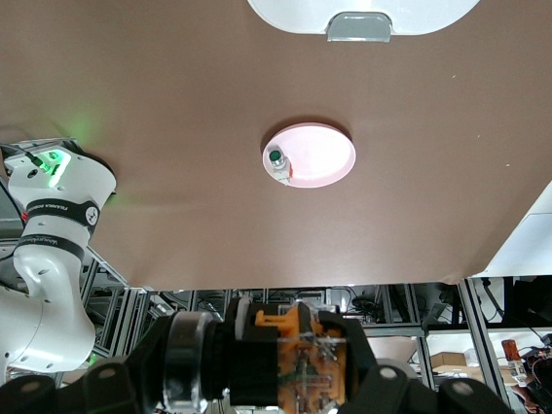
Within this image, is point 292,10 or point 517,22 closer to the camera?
point 292,10

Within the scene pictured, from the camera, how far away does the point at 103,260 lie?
117.4cm

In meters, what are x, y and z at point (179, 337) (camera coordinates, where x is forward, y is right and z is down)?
(0.130, -0.033, 0.045)

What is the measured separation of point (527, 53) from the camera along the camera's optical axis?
56.4cm

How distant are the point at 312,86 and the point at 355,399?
0.584 metres

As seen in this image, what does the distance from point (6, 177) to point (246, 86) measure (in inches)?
23.67

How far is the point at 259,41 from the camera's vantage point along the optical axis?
0.555 metres

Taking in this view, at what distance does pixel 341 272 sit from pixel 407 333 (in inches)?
32.08

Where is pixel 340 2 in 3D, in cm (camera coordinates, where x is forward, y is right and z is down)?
(35.8, 6.2, -19.8)

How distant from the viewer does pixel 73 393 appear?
4.37 inches

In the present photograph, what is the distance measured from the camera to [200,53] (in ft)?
1.889

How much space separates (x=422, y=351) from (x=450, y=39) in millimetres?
1614

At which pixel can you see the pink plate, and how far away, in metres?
(309,155), 0.753 metres

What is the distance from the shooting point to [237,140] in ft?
2.394

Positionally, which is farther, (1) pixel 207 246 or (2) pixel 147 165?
(1) pixel 207 246

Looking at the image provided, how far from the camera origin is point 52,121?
69.6cm

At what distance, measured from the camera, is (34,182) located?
0.731 metres

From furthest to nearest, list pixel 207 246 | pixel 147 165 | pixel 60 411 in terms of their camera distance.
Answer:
pixel 207 246
pixel 147 165
pixel 60 411
